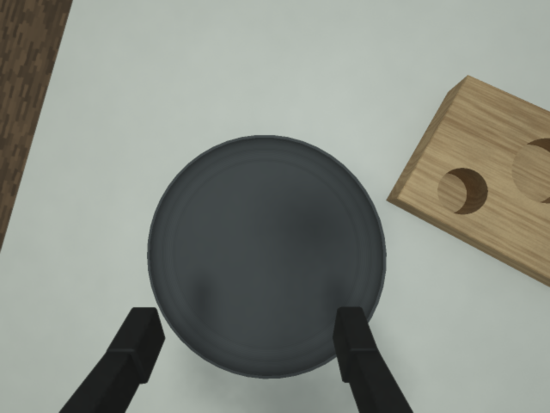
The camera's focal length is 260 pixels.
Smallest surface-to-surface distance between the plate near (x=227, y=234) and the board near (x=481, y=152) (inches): 0.4 inches
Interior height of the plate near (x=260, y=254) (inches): 0.3 inches
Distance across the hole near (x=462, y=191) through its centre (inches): 1.0 inches
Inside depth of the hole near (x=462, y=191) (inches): 0.7 inches
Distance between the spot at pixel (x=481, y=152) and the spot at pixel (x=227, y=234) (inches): 5.8 inches
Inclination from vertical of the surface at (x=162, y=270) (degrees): 61°
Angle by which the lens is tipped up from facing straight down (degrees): 7°
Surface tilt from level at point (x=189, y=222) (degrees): 0°
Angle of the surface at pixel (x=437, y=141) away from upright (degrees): 90°
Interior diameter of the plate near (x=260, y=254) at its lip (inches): 5.6 inches
